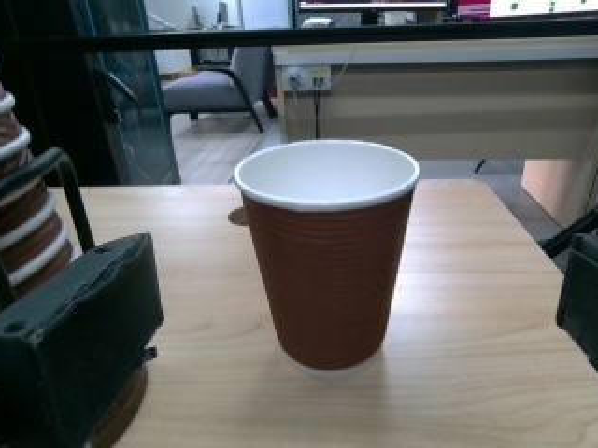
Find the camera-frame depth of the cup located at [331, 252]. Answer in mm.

Depth: 170 mm.

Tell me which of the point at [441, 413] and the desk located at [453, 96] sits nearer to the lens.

That's the point at [441, 413].

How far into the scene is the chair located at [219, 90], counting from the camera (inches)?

Estimated at 121.7 in.

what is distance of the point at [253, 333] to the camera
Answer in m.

About 0.256 m from the camera.

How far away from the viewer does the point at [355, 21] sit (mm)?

Approximately 1745 mm.

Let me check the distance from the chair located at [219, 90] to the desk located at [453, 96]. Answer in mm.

Around 2103 mm.

